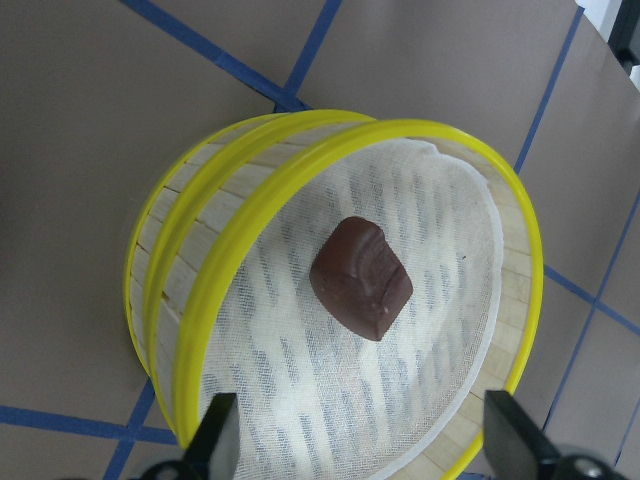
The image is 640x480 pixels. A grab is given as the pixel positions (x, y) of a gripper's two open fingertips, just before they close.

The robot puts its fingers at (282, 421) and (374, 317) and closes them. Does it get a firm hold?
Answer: No

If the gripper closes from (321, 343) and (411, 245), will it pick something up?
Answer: Yes

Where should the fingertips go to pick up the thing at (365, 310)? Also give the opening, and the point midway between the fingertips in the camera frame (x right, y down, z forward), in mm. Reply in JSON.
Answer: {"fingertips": [[296, 332], [411, 228]], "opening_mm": 85, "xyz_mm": [17, 20, 244]}

